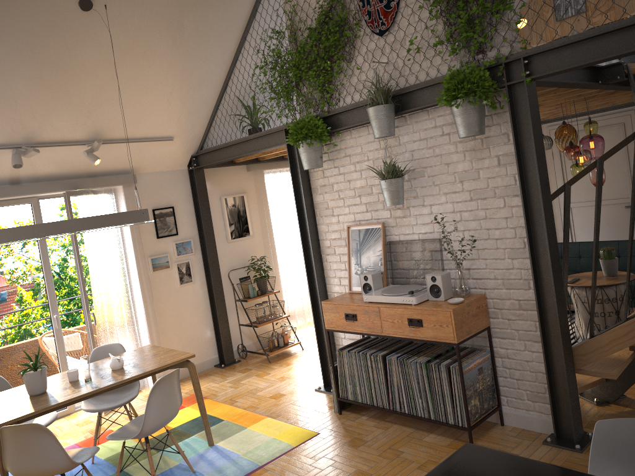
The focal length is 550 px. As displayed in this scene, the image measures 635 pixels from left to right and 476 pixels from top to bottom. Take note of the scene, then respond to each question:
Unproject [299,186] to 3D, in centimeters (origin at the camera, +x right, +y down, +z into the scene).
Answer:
(-17, -27, 516)

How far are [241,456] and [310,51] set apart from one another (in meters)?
3.34

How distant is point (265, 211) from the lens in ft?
23.7

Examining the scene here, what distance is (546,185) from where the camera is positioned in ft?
11.5

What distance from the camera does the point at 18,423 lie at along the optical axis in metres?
3.56

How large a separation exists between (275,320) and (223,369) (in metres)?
0.81

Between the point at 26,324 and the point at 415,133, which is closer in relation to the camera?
the point at 415,133

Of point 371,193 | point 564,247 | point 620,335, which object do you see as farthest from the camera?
point 371,193

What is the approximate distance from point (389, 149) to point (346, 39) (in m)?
0.97

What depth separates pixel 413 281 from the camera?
171 inches

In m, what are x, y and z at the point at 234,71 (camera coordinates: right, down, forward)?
(-0.86, -1.48, 5.68)

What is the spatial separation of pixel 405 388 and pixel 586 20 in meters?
6.10

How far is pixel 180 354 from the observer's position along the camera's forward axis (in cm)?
436

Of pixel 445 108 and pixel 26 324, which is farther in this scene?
pixel 26 324

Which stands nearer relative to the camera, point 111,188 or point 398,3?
point 398,3

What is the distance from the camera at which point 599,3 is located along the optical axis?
7405mm

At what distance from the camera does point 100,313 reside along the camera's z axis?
554 centimetres

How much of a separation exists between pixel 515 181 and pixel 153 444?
3.51 metres

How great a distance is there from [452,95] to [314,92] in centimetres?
165

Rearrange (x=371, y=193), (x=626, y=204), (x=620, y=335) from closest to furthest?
(x=620, y=335)
(x=371, y=193)
(x=626, y=204)

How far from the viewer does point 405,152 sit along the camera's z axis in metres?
4.28

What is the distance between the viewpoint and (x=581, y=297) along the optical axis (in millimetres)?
5227

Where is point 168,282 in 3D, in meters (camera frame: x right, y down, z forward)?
(-1.69, 0.78, 6.24)
